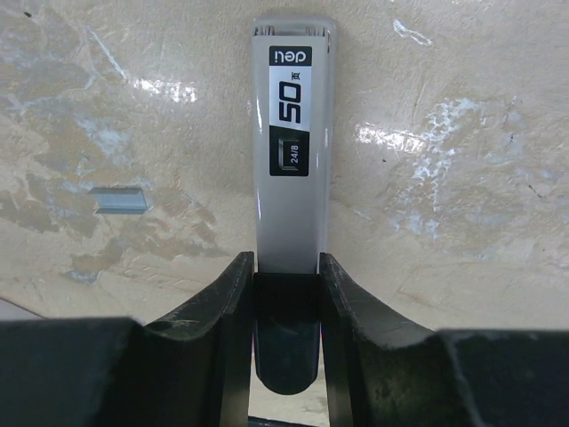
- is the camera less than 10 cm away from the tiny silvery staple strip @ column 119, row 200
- No
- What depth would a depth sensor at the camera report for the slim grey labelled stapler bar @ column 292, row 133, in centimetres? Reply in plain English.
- From the viewpoint of this photo, the slim grey labelled stapler bar @ column 292, row 133 is 11.3 cm away.
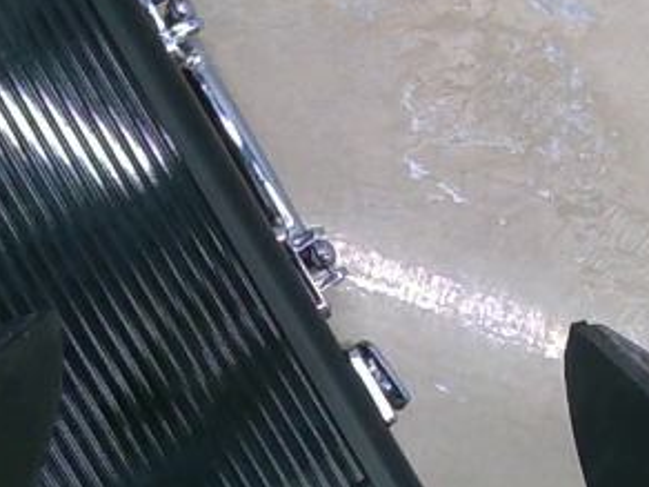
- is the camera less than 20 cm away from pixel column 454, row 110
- No
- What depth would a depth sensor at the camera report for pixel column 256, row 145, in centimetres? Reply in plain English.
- From the viewpoint of this photo, pixel column 256, row 145 is 32.3 cm away.
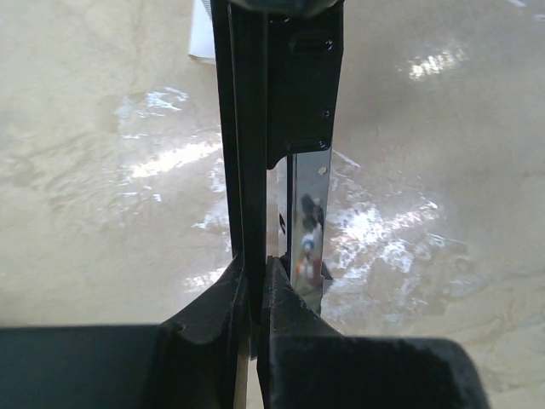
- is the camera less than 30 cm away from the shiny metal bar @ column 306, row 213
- Yes
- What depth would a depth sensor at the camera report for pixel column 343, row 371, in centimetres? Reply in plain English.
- From the viewpoint of this photo, pixel column 343, row 371 is 3.1 cm away.
